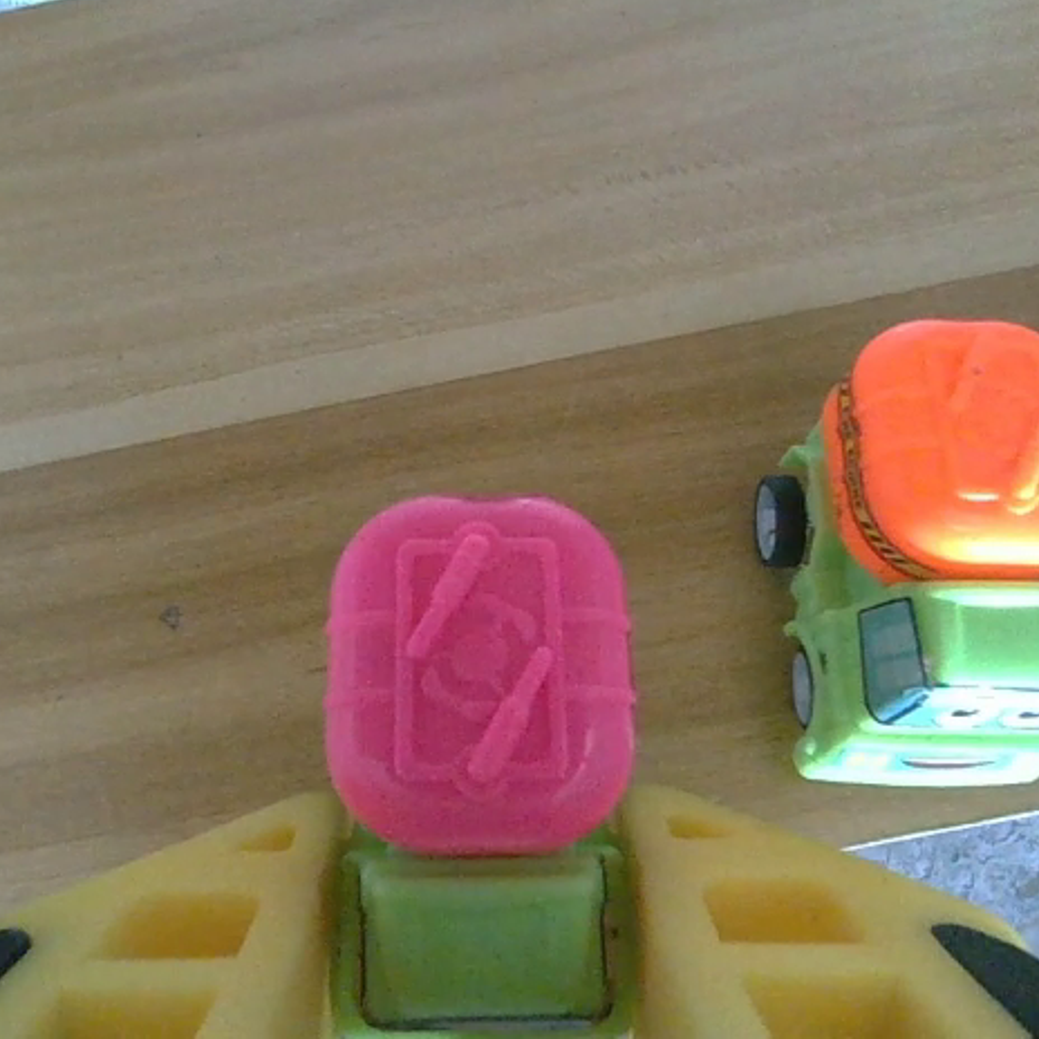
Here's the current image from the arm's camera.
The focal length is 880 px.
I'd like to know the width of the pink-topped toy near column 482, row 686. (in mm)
25 millimetres
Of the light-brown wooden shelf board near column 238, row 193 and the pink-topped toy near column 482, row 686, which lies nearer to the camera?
the pink-topped toy
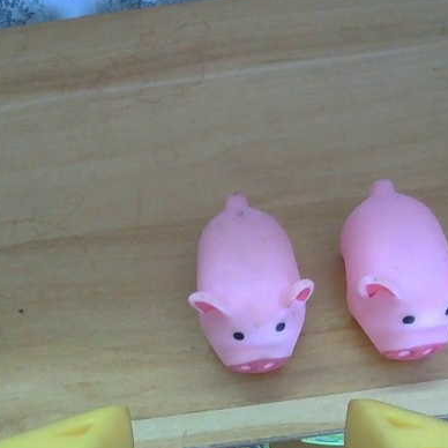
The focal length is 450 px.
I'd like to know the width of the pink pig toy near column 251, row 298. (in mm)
30 millimetres
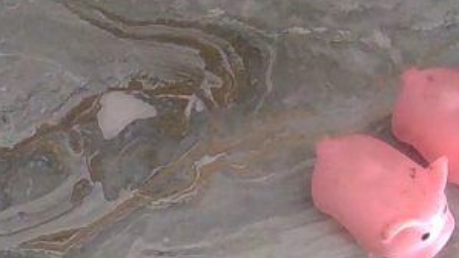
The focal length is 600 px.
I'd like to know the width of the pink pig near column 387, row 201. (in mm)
45 millimetres
